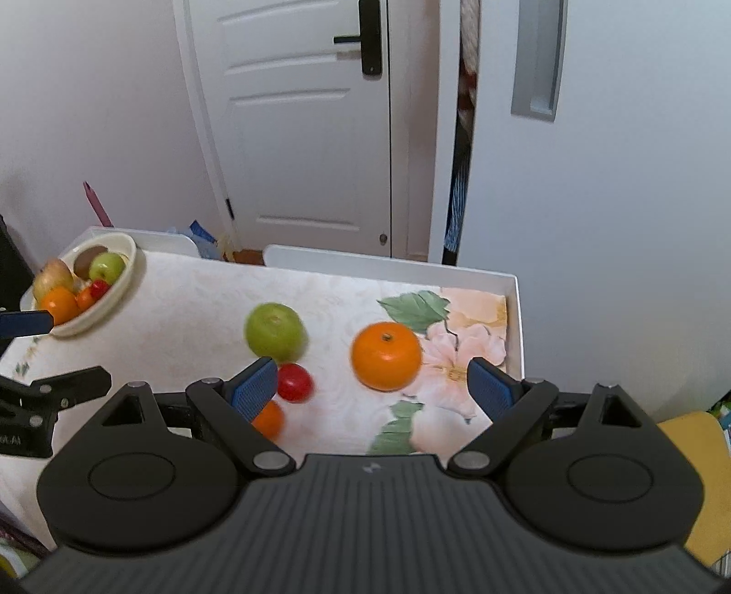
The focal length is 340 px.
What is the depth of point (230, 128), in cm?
120.0
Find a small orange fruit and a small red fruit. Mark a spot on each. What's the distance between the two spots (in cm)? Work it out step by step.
Small orange fruit: pixel (270, 419), depth ≈ 23.1 cm
Small red fruit: pixel (295, 383), depth ≈ 25.6 cm
Gap in the image plane ≈ 2.7 cm
Depth gap = 25.6 - 23.1 = 2.5 cm
Distance = √(gap in the image plane² + depth gap²) = √(2.7² + 2.5²) = 3.7 cm
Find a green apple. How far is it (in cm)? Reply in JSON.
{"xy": [275, 331], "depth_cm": 27.0}
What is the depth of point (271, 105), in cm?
110.8
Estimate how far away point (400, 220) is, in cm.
133.9
